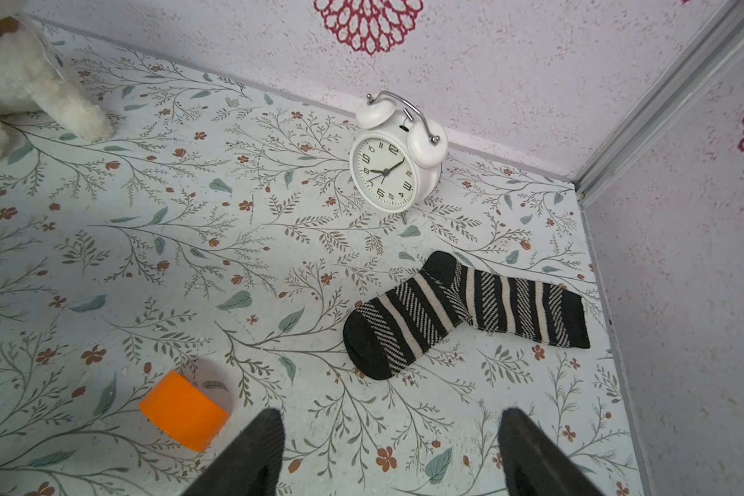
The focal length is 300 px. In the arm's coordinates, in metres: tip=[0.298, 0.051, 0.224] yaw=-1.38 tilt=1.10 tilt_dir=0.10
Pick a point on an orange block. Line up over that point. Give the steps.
Orange block: at (183, 416)
Spot straight below the gripper: (350, 468)
Gap right in the picture ≈ -0.134 m
Gap up in the picture ≈ 0.027 m
Picture right, in the arm's axes = (cos(yaw), sin(yaw)) = (cos(-1.38), sin(-1.38)) = (0.190, -0.982)
Picture up, in the arm's axes = (-sin(yaw), cos(yaw)) = (0.982, 0.190)
Move = gap right · picture right + gap up · picture up = -0.134 · (0.190, -0.982) + 0.027 · (0.982, 0.190) = (0.001, 0.137) m
Target = tip + move = (0.298, 0.051) + (0.001, 0.137) = (0.299, 0.188) m
Distance to move = √(0.001² + 0.137²) = 0.137 m
Lined up already (within 0.02 m)? 0.137 ≥ 0.02, so no
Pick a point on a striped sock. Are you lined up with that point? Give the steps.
Striped sock: at (467, 307)
Spot straight below the gripper: (350, 468)
Gap right in the picture ≈ 0.127 m
Gap up in the picture ≈ 0.154 m
Picture right, in the arm's axes = (cos(yaw), sin(yaw)) = (cos(-1.38), sin(-1.38)) = (0.190, -0.982)
Picture up, in the arm's axes = (-sin(yaw), cos(yaw)) = (0.982, 0.190)
Move = gap right · picture right + gap up · picture up = 0.127 · (0.190, -0.982) + 0.154 · (0.982, 0.190) = (0.175, -0.095) m
Target = tip + move = (0.298, 0.051) + (0.175, -0.095) = (0.473, -0.044) m
Distance to move = √(0.175² + (-0.095)²) = 0.199 m
Lined up (within 0.02 m)? 0.199 ≥ 0.02, so no
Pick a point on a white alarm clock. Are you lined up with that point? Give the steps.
White alarm clock: at (394, 167)
Spot straight below the gripper: (350, 468)
Gap right in the picture ≈ 0.024 m
Gap up in the picture ≈ 0.284 m
Picture right, in the arm's axes = (cos(yaw), sin(yaw)) = (cos(-1.38), sin(-1.38)) = (0.190, -0.982)
Picture up, in the arm's axes = (-sin(yaw), cos(yaw)) = (0.982, 0.190)
Move = gap right · picture right + gap up · picture up = 0.024 · (0.190, -0.982) + 0.284 · (0.982, 0.190) = (0.283, 0.030) m
Target = tip + move = (0.298, 0.051) + (0.283, 0.030) = (0.581, 0.081) m
Distance to move = √(0.283² + 0.030²) = 0.285 m
Lined up (within 0.02 m)? 0.285 ≥ 0.02, so no
